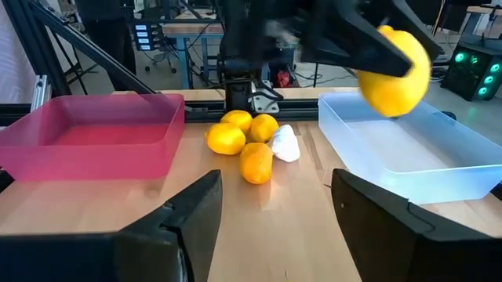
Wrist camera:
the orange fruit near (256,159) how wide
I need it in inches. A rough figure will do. 2 inches
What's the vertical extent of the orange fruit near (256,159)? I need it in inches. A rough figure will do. 2 inches
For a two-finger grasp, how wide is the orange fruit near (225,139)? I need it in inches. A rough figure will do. 3 inches
